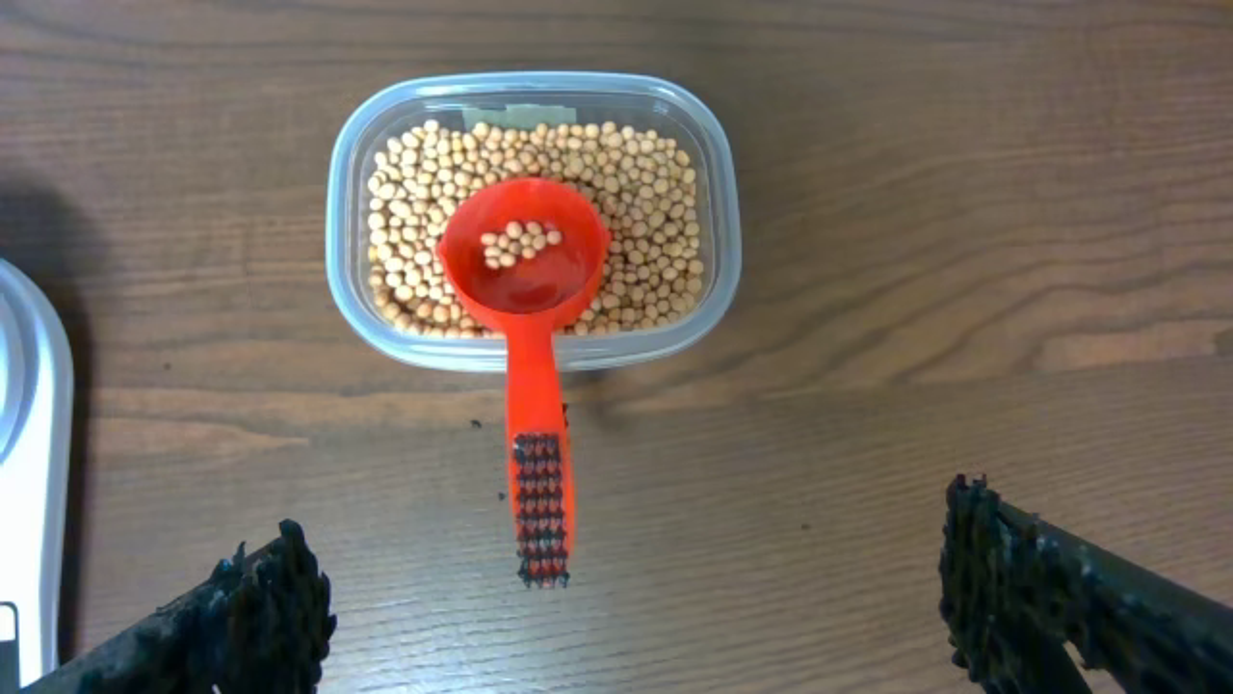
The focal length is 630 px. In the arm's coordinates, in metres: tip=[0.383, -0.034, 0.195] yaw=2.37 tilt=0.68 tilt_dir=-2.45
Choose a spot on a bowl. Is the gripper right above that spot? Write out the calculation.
Bowl: pixel (521, 99)
Going straight down, the gripper lands at: (580, 532)
Offset right in the image ≈ -0.028 m
Offset up in the image ≈ 0.171 m
Image right, in the arm's axes = (cos(yaw), sin(yaw)) = (cos(2.37), sin(2.37)) = (-0.717, 0.697)
Image up, in the arm's axes = (-sin(yaw), cos(yaw)) = (-0.697, -0.717)
Move = offset right · image right + offset up · image up = -0.028 · (-0.717, 0.697) + 0.171 · (-0.697, -0.717) = (-0.099, -0.142) m
Goal = tip + move = (0.383, -0.034) + (-0.099, -0.142) = (0.284, -0.176) m
Length of the move = √((-0.099)² + (-0.142)²) = 0.173 m
Lined up (within 0.02 m)? 0.173 ≥ 0.02, so no
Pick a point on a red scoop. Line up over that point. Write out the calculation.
Red scoop: pixel (528, 297)
Going straight down, the gripper lands at: (580, 532)
Offset right in the image ≈ -0.022 m
Offset up in the image ≈ 0.090 m
Image right, in the arm's axes = (cos(yaw), sin(yaw)) = (cos(2.37), sin(2.37)) = (-0.717, 0.697)
Image up, in the arm's axes = (-sin(yaw), cos(yaw)) = (-0.697, -0.717)
Move = offset right · image right + offset up · image up = -0.022 · (-0.717, 0.697) + 0.090 · (-0.697, -0.717) = (-0.047, -0.080) m
Goal = tip + move = (0.383, -0.034) + (-0.047, -0.080) = (0.336, -0.114) m
Length of the move = √((-0.047)² + (-0.080)²) = 0.093 m
Lined up before the move (within 0.02 m)? 0.093 ≥ 0.02, so no
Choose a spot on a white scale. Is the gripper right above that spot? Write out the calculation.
White scale: pixel (35, 359)
Going straight down, the gripper lands at: (580, 532)
Offset right in the image ≈ -0.232 m
Offset up in the image ≈ 0.067 m
Image right, in the arm's axes = (cos(yaw), sin(yaw)) = (cos(2.37), sin(2.37)) = (-0.717, 0.697)
Image up, in the arm's axes = (-sin(yaw), cos(yaw)) = (-0.697, -0.717)
Move = offset right · image right + offset up · image up = -0.232 · (-0.717, 0.697) + 0.067 · (-0.697, -0.717) = (0.120, -0.210) m
Goal = tip + move = (0.383, -0.034) + (0.120, -0.210) = (0.503, -0.244) m
Length of the move = √(0.120² + (-0.210)²) = 0.242 m
Lined up (within 0.02 m)? 0.242 ≥ 0.02, so no
